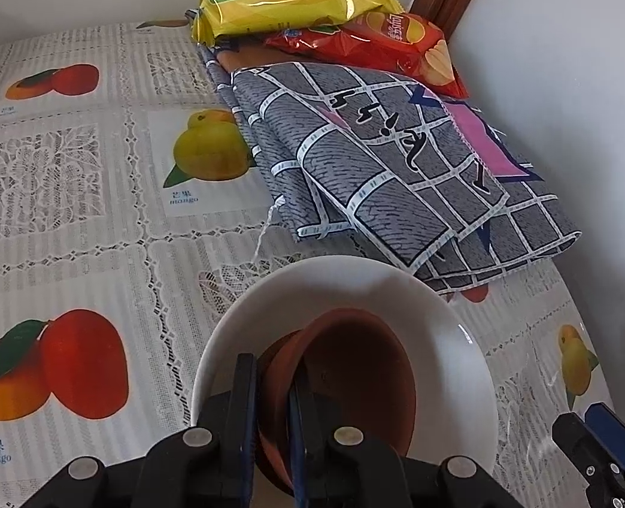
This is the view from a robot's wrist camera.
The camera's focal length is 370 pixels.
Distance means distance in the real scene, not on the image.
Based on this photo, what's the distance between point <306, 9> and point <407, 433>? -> roughly 12.5in
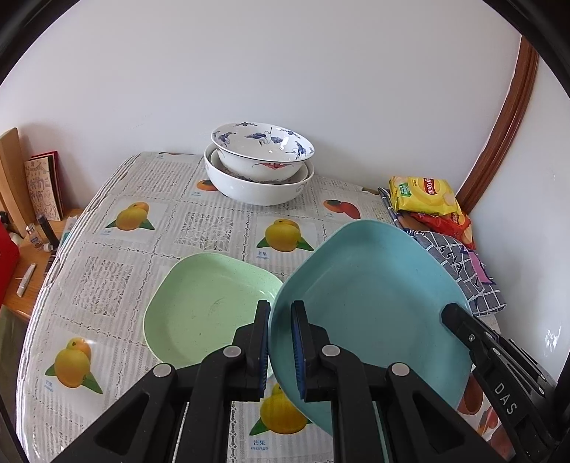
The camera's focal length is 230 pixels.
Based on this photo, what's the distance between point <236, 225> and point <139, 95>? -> roughly 15.3in
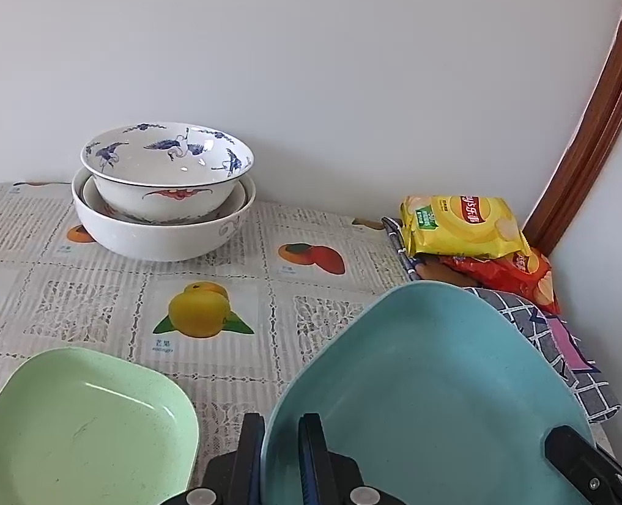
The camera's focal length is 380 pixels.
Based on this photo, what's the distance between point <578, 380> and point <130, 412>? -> roughly 20.5in
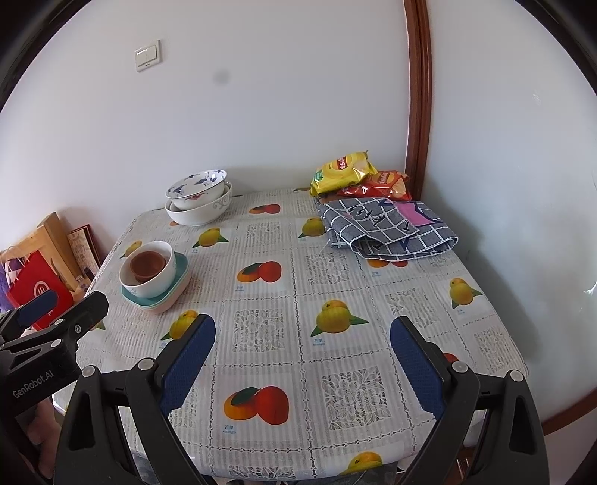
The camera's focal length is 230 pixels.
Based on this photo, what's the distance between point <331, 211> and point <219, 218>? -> roughly 12.2in
